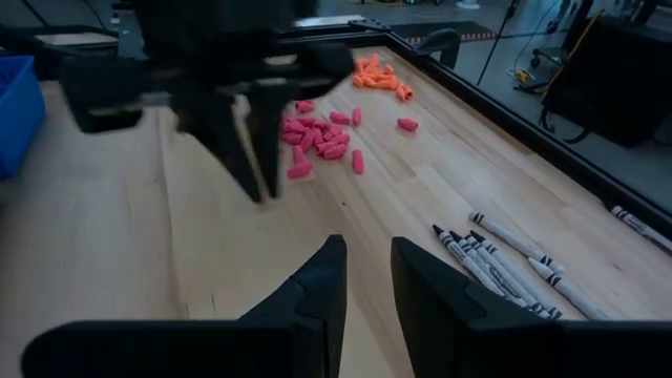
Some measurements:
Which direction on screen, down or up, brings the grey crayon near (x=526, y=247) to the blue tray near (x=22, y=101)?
Up

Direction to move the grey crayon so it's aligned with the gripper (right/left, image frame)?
Left

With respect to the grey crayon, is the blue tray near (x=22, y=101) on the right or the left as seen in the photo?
Left

